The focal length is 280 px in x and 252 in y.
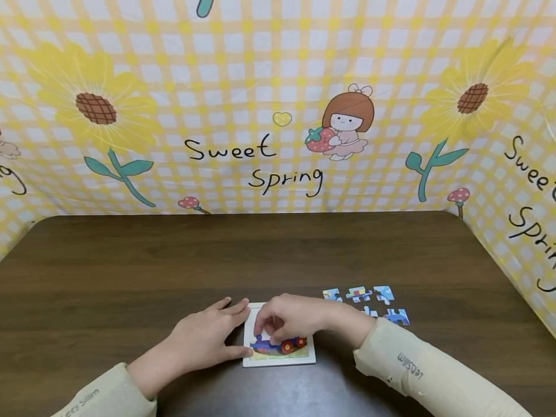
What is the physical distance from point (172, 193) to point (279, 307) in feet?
1.21

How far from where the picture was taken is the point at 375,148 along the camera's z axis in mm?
548

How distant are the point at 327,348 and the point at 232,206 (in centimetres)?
38.1

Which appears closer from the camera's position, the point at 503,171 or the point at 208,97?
the point at 208,97

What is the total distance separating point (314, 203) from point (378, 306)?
28.0 cm

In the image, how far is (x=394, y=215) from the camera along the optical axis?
0.67 meters

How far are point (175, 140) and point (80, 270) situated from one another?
1.099 feet

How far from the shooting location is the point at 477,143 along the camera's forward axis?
0.57m

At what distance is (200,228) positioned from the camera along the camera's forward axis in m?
0.66

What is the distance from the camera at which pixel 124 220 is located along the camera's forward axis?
67.5cm

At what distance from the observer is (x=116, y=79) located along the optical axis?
1.335ft

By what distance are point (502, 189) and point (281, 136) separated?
0.44m

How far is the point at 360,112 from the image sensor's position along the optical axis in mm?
489

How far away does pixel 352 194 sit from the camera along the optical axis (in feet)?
2.11

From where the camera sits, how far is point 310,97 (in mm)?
457

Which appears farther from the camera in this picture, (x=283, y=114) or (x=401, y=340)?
(x=283, y=114)

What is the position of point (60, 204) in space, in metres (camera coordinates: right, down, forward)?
(-0.492, -0.011, 0.649)

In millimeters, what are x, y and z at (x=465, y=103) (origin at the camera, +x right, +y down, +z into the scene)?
(333, -207, 495)

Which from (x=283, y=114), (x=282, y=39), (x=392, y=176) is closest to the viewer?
(x=282, y=39)

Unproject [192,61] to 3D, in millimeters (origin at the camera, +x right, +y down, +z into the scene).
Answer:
(-118, -226, 394)

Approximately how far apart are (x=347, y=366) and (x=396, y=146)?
0.44 m

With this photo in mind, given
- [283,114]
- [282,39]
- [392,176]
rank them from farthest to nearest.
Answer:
[392,176], [283,114], [282,39]

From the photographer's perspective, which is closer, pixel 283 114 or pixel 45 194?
pixel 283 114
